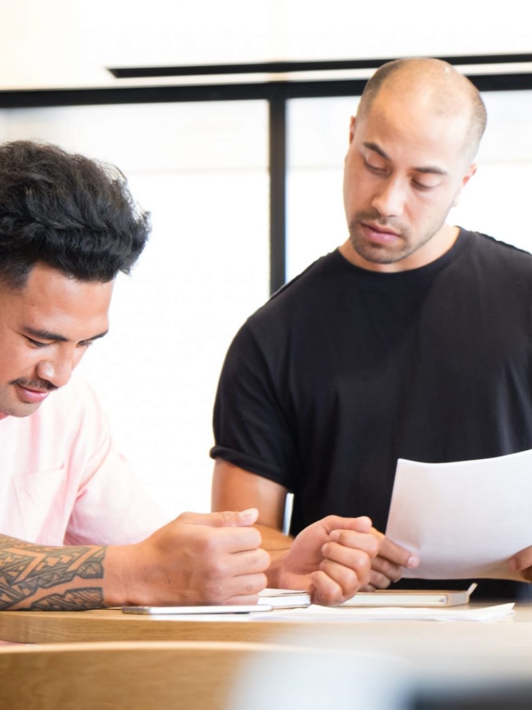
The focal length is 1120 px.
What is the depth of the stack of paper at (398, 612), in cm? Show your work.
Edges: (250, 615), (512, 612)
True size ≈ 27.1 cm
Size in pixels = √((512 − 250)² + (615 − 612)²) = 262 px
Depth = focal length × true size ÷ size in pixels = 1120 × 27.1 ÷ 262 = 115.8 cm
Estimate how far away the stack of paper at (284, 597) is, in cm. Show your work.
Edges: (258, 599), (311, 602)
True size ≈ 6.5 cm
Size in pixels = √((311 − 258)² + (602 − 599)²) = 53 px
Depth = focal length × true size ÷ size in pixels = 1120 × 6.5 ÷ 53 = 137.4 cm
